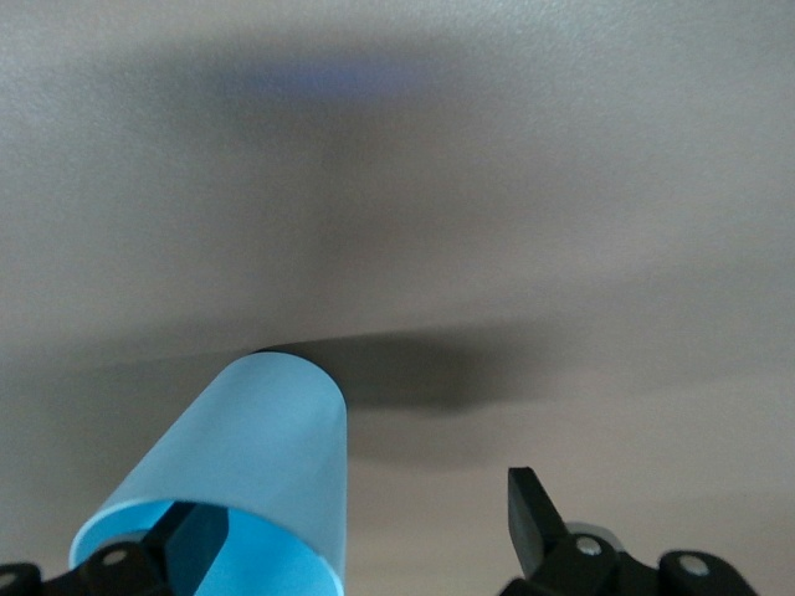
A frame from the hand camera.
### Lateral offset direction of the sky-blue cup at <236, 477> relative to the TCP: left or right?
Left.

